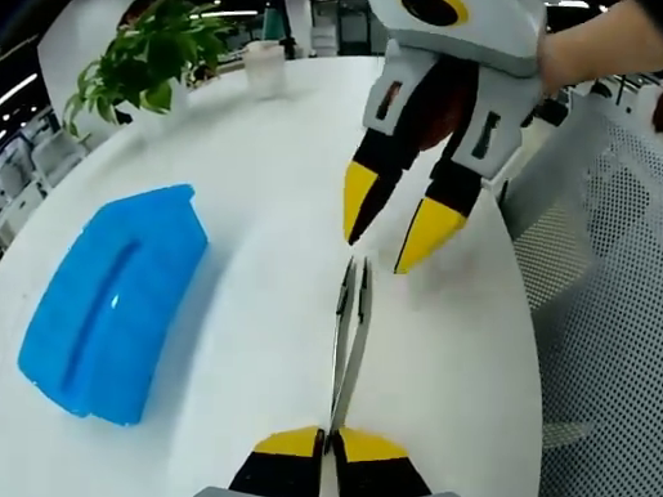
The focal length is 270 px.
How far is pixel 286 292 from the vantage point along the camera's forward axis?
0.170 metres

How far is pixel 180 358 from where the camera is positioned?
14.1 cm

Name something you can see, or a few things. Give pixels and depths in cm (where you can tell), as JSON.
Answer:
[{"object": "mesh office chair", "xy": [625, 349]}, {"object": "tweezers", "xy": [350, 330], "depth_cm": 14.9}]

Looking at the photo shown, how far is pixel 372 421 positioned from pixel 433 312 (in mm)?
75

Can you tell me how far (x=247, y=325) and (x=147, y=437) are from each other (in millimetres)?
99

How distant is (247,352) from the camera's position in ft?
0.469

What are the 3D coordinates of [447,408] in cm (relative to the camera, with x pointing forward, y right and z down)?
(11.2, 6.0, 8.0)

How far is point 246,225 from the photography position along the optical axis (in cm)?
22.1

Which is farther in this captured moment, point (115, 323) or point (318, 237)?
point (318, 237)

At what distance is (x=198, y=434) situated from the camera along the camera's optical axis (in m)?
0.108

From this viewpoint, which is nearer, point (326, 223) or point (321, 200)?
point (326, 223)

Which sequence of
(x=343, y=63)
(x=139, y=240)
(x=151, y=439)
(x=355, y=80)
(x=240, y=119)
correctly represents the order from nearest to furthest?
(x=151, y=439) < (x=139, y=240) < (x=240, y=119) < (x=355, y=80) < (x=343, y=63)

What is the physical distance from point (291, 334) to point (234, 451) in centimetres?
7.4

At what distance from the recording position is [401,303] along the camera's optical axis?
0.159 m

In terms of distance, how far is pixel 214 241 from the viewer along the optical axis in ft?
0.694

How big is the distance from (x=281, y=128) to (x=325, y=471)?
410mm

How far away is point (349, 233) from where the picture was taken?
16.4 centimetres

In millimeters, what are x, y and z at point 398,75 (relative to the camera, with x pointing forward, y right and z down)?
(126, 36, -98)
